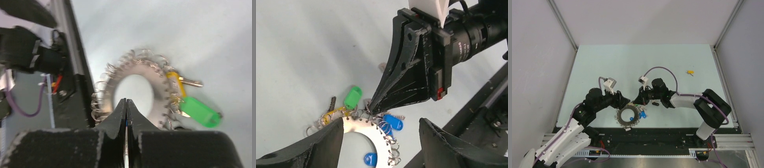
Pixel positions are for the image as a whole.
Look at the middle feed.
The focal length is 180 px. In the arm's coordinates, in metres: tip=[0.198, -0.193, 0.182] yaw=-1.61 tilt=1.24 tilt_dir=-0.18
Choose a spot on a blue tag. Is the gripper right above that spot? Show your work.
Blue tag: at (393, 122)
Where the gripper would land: (342, 143)
Gap right in the image ~ 0.093 m
Gap up in the image ~ 0.043 m
Image right, in the arm's axes = (cos(yaw), sin(yaw)) = (cos(-1.61), sin(-1.61)) = (-0.039, -0.999)
Image up, in the arm's axes = (-sin(yaw), cos(yaw)) = (0.999, -0.039)
Move = gap right * image right + gap up * image up = 0.093 * (-0.039, -0.999) + 0.043 * (0.999, -0.039) = (0.039, -0.095) m
Goal = tip + move = (0.198, -0.193) + (0.039, -0.095) = (0.237, -0.288) m
Distance to move = sqrt(0.039**2 + (-0.095)**2) = 0.103 m
Lined up (within 0.02 m)? 0.103 >= 0.02, so no
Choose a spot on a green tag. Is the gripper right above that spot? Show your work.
Green tag: at (352, 96)
Where the gripper would land: (342, 143)
Gap right in the image ~ 0.012 m
Gap up in the image ~ 0.082 m
Image right, in the arm's axes = (cos(yaw), sin(yaw)) = (cos(-1.61), sin(-1.61)) = (-0.039, -0.999)
Image up, in the arm's axes = (-sin(yaw), cos(yaw)) = (0.999, -0.039)
Move = gap right * image right + gap up * image up = 0.012 * (-0.039, -0.999) + 0.082 * (0.999, -0.039) = (0.081, -0.015) m
Goal = tip + move = (0.198, -0.193) + (0.081, -0.015) = (0.279, -0.208) m
Distance to move = sqrt(0.081**2 + (-0.015)**2) = 0.082 m
Lined up (within 0.02 m)? 0.082 >= 0.02, so no
